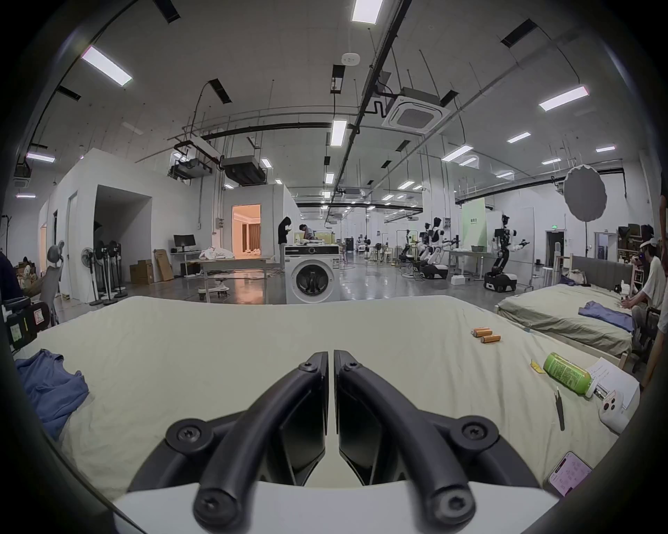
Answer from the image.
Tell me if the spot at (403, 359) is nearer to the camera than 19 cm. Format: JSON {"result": false}
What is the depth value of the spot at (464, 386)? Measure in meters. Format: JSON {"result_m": 0.307}
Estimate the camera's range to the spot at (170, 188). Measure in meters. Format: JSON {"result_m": 4.344}
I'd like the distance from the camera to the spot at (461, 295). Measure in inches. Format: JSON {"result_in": 120.2}
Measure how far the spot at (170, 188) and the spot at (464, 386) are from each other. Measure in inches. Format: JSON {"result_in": 281.1}
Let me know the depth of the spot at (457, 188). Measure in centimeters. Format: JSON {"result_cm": 901.1}
